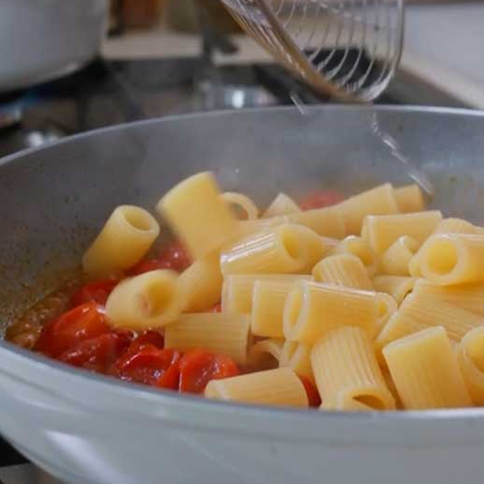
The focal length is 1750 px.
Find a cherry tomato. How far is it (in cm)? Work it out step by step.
Position in the image: (72, 329)
Edges: (35, 348), (102, 313)
Apparent size = √((102 − 35)² + (348 − 313)²) = 76 px
Physical size ≈ 2.3 cm
Depth = focal length × physical size ÷ apparent size = 1750 × 2.3 ÷ 76 = 53.0 cm
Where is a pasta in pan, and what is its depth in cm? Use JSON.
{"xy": [372, 307], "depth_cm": 50.5}
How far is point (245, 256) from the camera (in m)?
0.537
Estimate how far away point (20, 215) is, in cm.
53.9
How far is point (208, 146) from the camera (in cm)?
58.6
